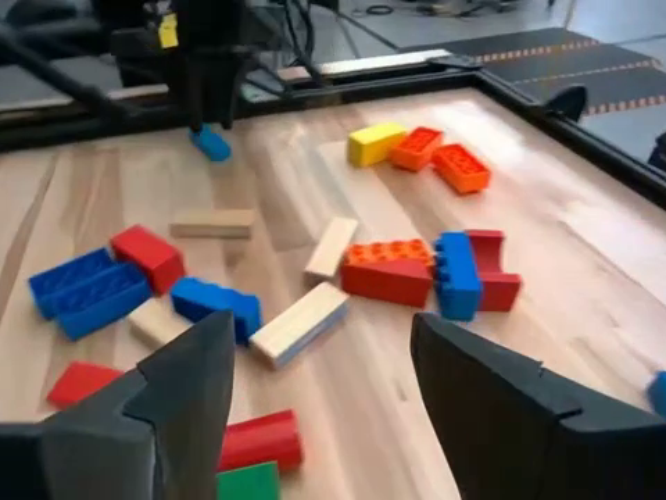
Query: If the picture were rotated 90 degrees to the left, would the red block located at (140, 247) sit below or above the blue block located at (458, 284)?
Result: below
Query: In the camera image, which way does the gripper travel when it goes straight from the red block located at (140, 247) over to the small yellow block located at (375, 139): right or left?
Result: right
Query: To close the horizontal gap between the small yellow block located at (375, 139) and the gripper by moving only the gripper, should it be shifted left or right?
Result: right
Query: Suppose the blue block located at (458, 284) was the goal and the gripper had been traveling to the right as the camera sees it. Has it overshot or stopped short?
Result: stopped short
Query: If the true camera distance of the blue block located at (458, 284) were mistakenly recorded as the distance of the small yellow block located at (375, 139), would the recorded value for the small yellow block located at (375, 139) be too low or too high?
Result: too low
